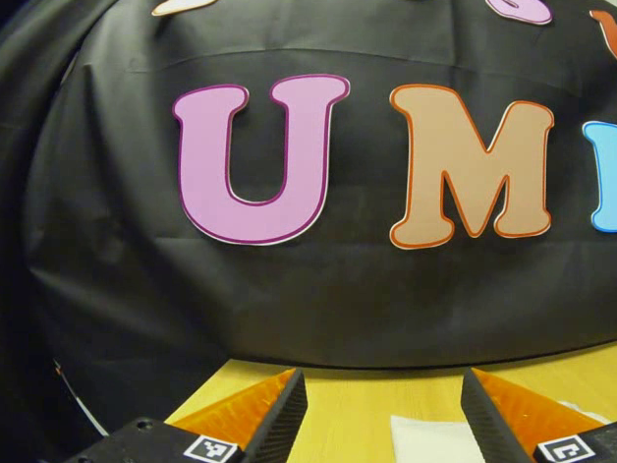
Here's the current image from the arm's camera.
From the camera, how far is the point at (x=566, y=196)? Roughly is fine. Depth: 18 inches.
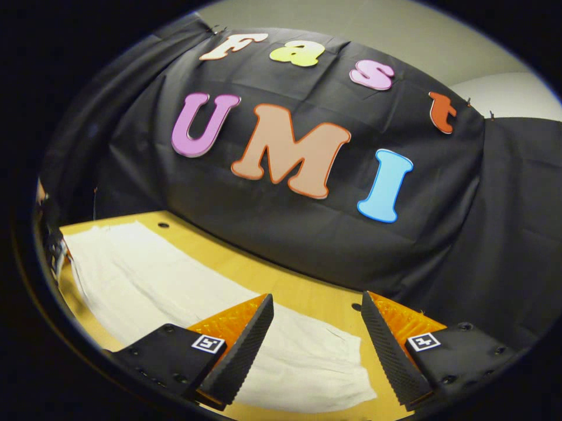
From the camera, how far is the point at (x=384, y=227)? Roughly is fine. Depth: 24 inches.
